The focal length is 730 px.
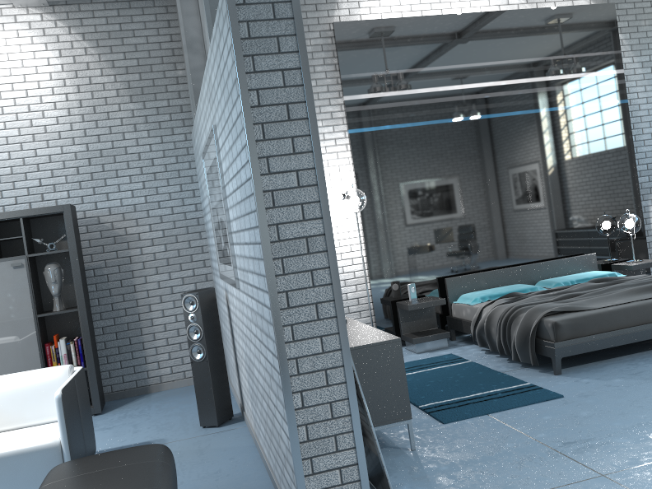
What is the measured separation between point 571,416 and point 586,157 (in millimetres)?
4480

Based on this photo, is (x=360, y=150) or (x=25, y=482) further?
(x=360, y=150)

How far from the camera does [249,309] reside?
414 cm

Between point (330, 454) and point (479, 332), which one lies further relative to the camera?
point (479, 332)

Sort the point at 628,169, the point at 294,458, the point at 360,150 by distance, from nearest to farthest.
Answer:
the point at 294,458 → the point at 360,150 → the point at 628,169

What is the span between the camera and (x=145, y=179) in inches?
290

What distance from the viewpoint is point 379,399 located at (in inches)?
170

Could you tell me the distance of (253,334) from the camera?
412 cm

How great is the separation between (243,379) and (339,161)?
10.3ft

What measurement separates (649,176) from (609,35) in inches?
68.4

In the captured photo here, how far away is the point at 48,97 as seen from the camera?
283 inches

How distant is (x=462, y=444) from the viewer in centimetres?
432

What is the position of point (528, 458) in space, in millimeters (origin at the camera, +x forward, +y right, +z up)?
(3925, 1097, -1164)

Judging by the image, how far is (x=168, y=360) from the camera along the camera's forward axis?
292 inches

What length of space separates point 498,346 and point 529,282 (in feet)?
5.96

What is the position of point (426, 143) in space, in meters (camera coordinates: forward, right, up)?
(7.83, 1.09, 1.09)

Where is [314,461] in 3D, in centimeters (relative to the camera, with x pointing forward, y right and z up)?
(314, -5, -93)

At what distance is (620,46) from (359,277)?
13.4 feet

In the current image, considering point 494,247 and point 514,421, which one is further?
point 494,247

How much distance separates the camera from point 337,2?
306 inches

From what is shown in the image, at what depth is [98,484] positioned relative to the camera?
3.52m

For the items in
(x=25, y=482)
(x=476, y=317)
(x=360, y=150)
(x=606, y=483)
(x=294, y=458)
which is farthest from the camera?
(x=360, y=150)

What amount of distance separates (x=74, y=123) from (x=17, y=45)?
88 centimetres
